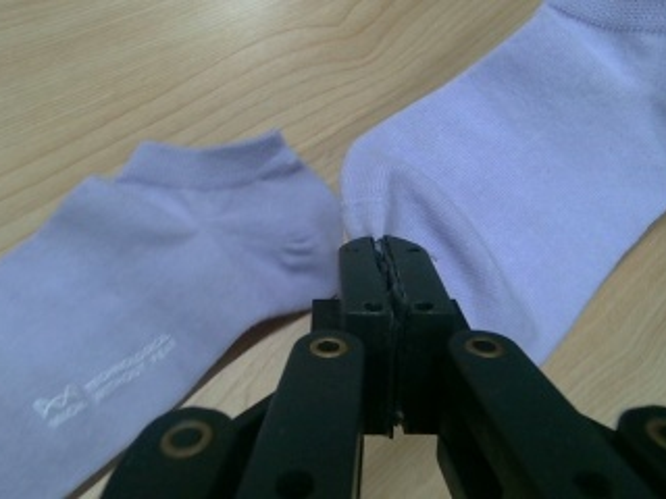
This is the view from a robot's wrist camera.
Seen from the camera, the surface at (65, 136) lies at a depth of 18.0 cm.
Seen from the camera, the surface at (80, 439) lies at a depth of 13.5 cm.
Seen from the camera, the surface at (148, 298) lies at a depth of 15.5 cm.
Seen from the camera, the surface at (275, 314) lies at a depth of 15.2 cm.
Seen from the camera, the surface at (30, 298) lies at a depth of 15.0 cm.
